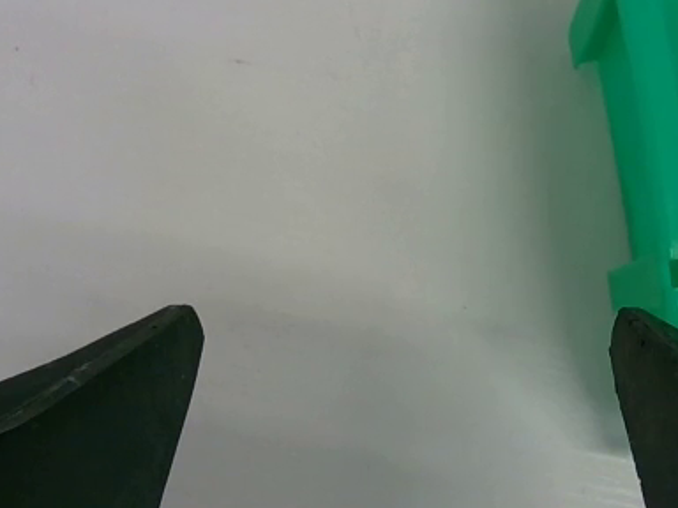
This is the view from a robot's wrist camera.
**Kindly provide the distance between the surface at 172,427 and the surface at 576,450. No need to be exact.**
6 inches

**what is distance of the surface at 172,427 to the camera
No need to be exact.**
6 inches

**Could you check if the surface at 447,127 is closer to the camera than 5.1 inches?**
no

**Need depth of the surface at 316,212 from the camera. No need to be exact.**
10 inches

